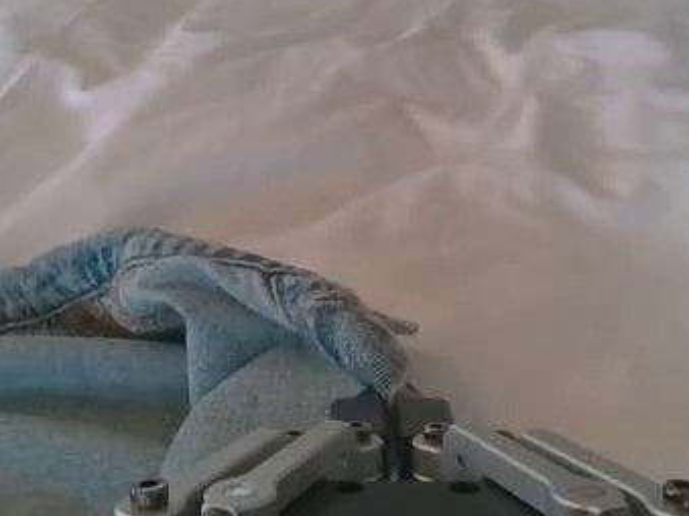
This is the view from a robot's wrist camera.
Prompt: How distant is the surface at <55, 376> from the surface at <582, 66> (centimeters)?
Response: Roughly 44.0 centimeters.

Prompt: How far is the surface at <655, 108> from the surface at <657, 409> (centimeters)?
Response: Roughly 26.5 centimeters.

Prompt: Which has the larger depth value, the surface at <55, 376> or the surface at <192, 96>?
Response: The surface at <192, 96>.

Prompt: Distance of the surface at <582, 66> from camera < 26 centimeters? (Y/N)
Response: N.

